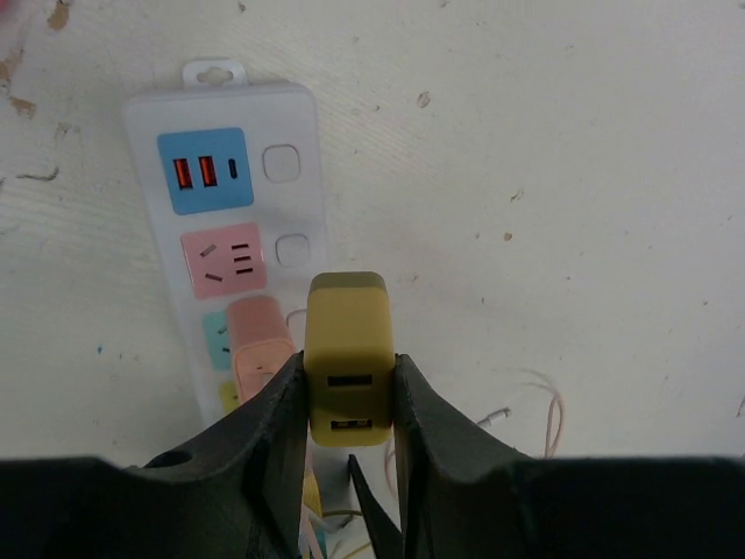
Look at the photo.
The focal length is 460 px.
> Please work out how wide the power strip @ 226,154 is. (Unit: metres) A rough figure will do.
The power strip @ 226,154: about 0.09 m.
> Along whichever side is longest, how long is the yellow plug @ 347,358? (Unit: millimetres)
Roughly 57 mm at its longest.
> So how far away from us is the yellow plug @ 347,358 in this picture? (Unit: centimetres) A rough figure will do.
13 cm.
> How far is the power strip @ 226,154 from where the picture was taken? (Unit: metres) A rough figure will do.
Approximately 0.22 m.
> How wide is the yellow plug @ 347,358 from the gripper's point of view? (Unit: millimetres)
It measures about 26 mm.
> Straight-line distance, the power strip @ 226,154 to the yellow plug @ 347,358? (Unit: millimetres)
I get 139 mm.
